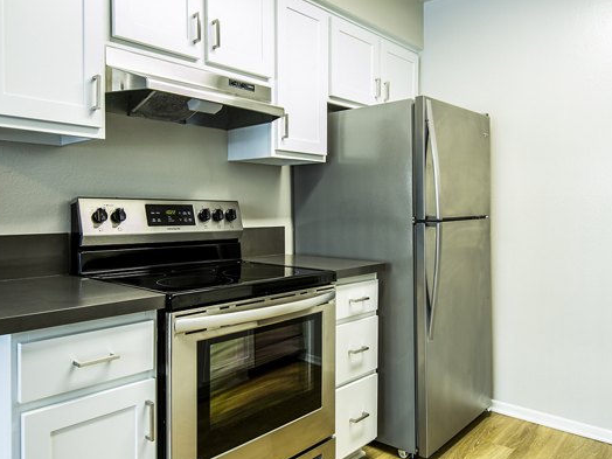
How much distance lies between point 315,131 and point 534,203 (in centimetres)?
126

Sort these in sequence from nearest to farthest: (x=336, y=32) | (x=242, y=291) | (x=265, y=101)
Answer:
(x=242, y=291) → (x=265, y=101) → (x=336, y=32)

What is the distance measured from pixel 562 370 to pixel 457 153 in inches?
49.9

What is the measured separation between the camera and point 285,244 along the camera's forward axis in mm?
2584

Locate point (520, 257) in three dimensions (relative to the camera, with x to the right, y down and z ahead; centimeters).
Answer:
(116, 15, 271)

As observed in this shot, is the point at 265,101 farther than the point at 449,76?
No

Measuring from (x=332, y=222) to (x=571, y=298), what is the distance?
1.28 metres

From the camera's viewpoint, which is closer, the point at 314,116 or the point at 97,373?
the point at 97,373

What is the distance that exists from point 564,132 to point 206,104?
73.2 inches

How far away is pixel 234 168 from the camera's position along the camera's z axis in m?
2.32

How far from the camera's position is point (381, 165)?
227 cm

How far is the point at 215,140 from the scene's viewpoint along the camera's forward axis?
2235mm

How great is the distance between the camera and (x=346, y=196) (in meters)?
2.41

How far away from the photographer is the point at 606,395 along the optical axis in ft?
8.05

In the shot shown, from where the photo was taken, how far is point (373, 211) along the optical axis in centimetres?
231

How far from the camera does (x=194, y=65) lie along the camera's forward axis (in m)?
1.81

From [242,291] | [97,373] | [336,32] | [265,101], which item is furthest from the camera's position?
[336,32]

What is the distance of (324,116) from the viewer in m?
2.37

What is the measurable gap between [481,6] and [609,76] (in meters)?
0.81

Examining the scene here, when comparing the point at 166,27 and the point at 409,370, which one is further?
the point at 409,370

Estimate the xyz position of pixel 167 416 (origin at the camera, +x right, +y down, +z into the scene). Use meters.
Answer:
(-0.39, 0.52, 1.37)

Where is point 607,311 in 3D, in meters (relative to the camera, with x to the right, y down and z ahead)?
(1.47, 0.40, 2.44)

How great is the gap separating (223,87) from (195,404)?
1082 mm
